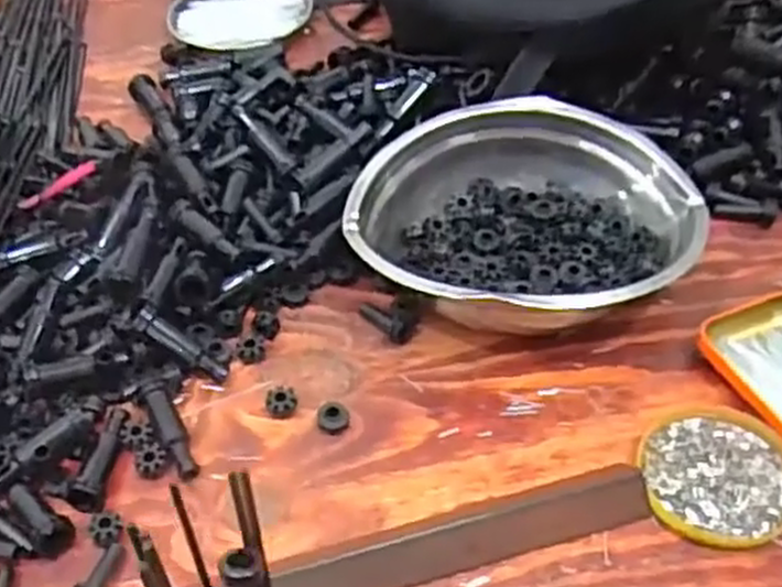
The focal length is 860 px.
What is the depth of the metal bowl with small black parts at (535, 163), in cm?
57.5
